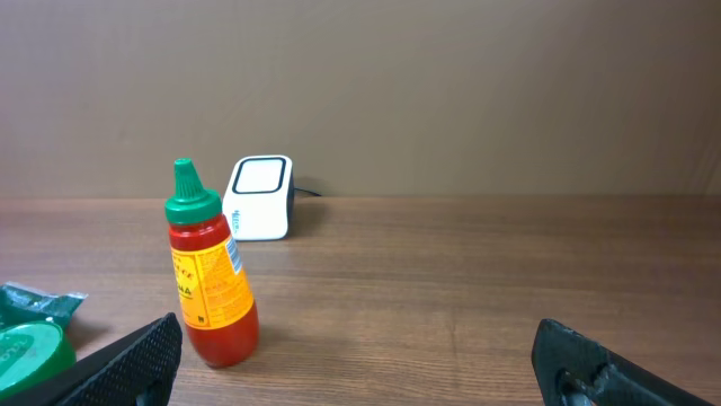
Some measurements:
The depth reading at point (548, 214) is 55.5 centimeters.
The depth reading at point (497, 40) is 52.4 centimeters.
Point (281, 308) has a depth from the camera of 39.0 centimeters.
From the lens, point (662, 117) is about 55.2 centimeters away.
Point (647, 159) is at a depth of 58.1 centimeters.
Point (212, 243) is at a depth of 27.7 centimeters.
